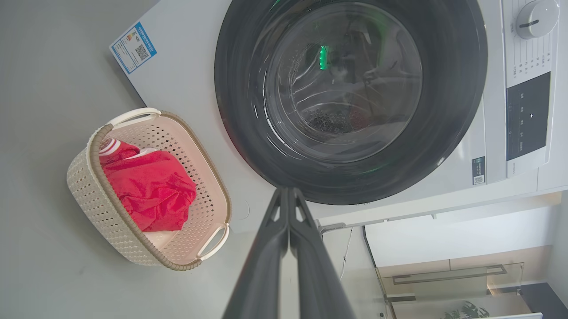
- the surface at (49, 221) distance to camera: 33 centimeters.
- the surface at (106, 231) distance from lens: 36 centimeters.
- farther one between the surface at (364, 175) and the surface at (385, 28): The surface at (364, 175).
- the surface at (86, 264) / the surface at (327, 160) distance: 49 centimeters.
